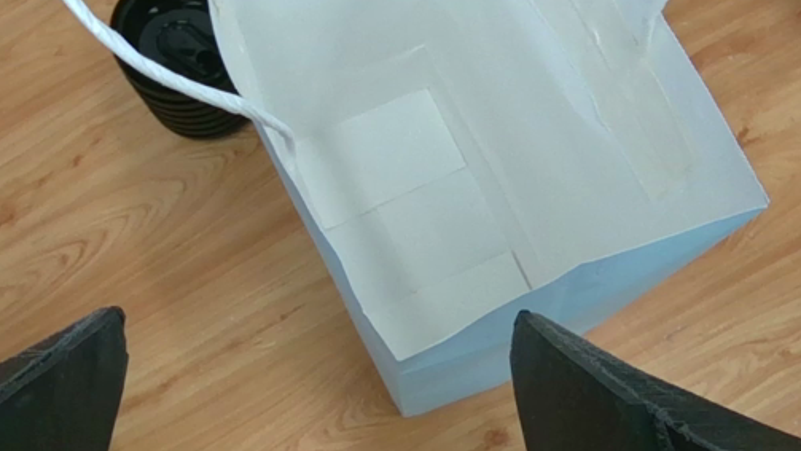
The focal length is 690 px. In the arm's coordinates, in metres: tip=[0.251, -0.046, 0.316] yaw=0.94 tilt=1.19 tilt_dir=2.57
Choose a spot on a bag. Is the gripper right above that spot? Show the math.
Bag: pixel (440, 207)
Spot straight below the gripper: (390, 419)
Offset right in the image ≈ 0.036 m
Offset up in the image ≈ 0.142 m
Image right, in the arm's axes = (cos(yaw), sin(yaw)) = (cos(0.94), sin(0.94)) = (0.590, 0.808)
Image up, in the arm's axes = (-sin(yaw), cos(yaw)) = (-0.808, 0.590)
Move = offset right · image right + offset up · image up = 0.036 · (0.590, 0.808) + 0.142 · (-0.808, 0.590) = (-0.093, 0.113) m
Target = tip + move = (0.251, -0.046) + (-0.093, 0.113) = (0.158, 0.067) m
Distance to move = √((-0.093)² + 0.113²) = 0.146 m
Lined up (within 0.02 m)? 0.146 ≥ 0.02, so no
